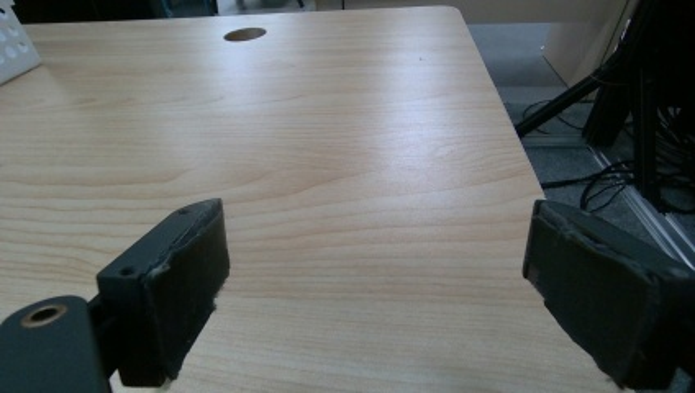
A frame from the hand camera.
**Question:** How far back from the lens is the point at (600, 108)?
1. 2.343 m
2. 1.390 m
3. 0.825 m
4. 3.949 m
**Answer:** 2.

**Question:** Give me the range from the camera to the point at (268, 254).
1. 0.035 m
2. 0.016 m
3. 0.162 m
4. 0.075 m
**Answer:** 3.

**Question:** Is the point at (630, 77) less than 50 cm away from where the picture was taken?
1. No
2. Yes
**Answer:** 1.

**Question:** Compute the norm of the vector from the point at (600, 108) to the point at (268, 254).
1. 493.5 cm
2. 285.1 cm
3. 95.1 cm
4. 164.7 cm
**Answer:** 4.

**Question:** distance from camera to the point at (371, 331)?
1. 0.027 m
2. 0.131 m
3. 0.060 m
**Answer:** 2.

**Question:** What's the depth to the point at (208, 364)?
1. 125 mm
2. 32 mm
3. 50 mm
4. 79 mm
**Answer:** 1.

